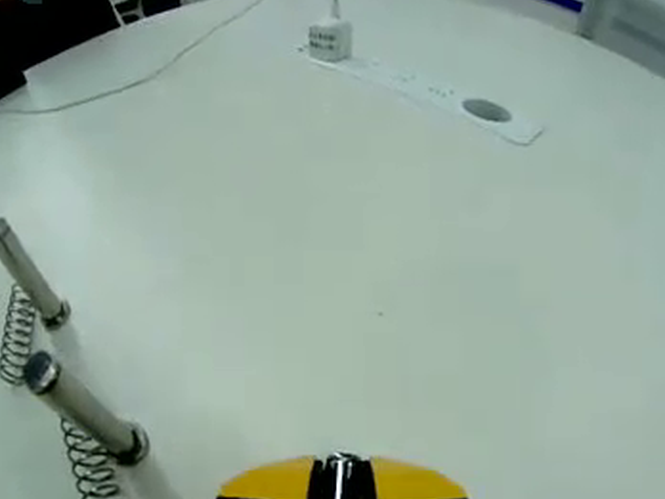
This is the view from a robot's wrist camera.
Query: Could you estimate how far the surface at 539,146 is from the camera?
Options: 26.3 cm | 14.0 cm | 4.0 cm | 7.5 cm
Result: 26.3 cm
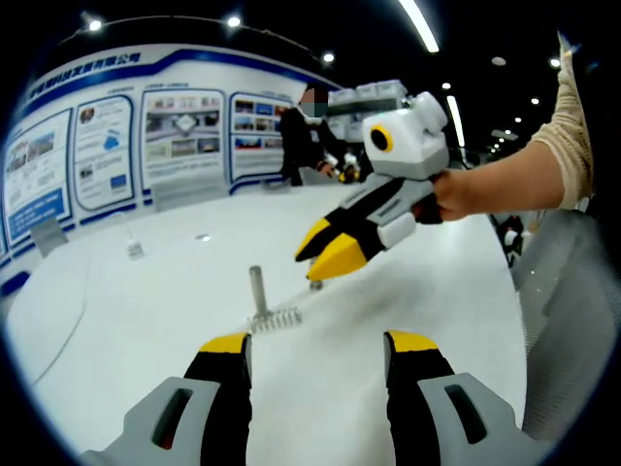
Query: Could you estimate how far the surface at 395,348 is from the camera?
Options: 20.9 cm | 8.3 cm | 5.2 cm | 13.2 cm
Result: 8.3 cm
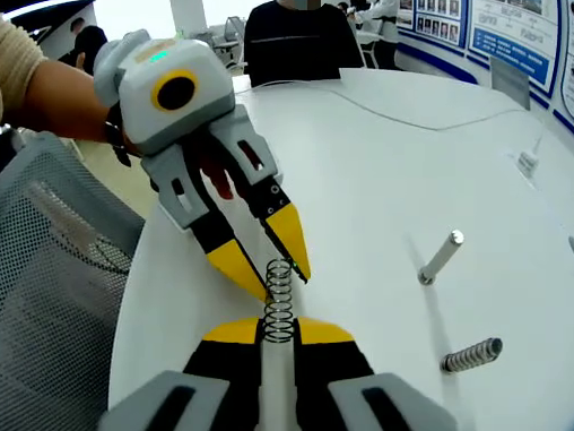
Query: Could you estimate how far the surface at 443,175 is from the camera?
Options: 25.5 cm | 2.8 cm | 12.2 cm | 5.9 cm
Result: 25.5 cm
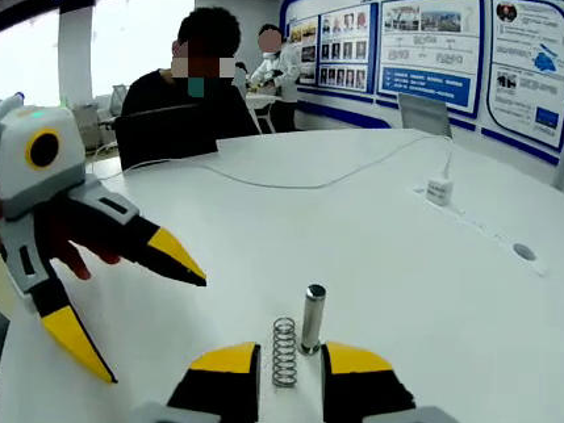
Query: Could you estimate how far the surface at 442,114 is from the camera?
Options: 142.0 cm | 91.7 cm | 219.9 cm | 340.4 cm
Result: 142.0 cm
